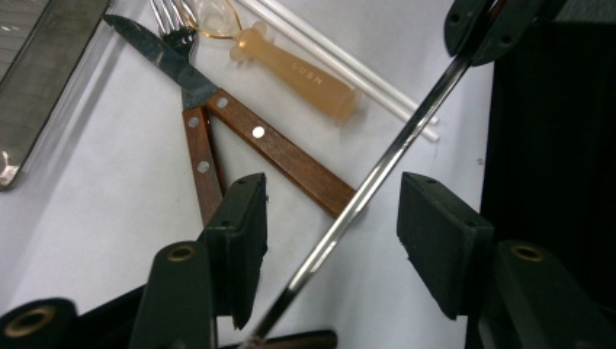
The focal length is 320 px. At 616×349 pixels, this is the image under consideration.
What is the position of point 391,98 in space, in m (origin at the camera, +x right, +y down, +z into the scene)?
(0.043, -0.040, 0.163)

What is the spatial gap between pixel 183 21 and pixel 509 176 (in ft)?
0.72

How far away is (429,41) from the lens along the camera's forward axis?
6.77 inches

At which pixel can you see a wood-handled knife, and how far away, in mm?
(250, 130), 157 mm

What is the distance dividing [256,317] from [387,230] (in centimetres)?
7.0

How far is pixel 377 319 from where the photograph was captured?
0.13m

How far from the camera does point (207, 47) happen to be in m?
0.19

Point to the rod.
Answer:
(363,194)

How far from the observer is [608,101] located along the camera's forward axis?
19.1cm

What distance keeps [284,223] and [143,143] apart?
95mm

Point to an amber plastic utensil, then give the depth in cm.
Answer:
(297, 69), 15.8 cm

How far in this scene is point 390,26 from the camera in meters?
0.18

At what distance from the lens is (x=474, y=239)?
2.65 inches

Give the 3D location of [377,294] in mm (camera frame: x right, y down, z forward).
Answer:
(30, 52, 136)

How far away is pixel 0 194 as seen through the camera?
18.0 cm

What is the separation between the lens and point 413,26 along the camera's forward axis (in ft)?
0.58

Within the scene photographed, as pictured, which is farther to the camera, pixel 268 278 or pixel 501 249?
pixel 268 278

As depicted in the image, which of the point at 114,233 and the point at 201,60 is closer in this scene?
the point at 114,233

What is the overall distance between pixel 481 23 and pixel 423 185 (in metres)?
0.06

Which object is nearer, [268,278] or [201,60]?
[268,278]
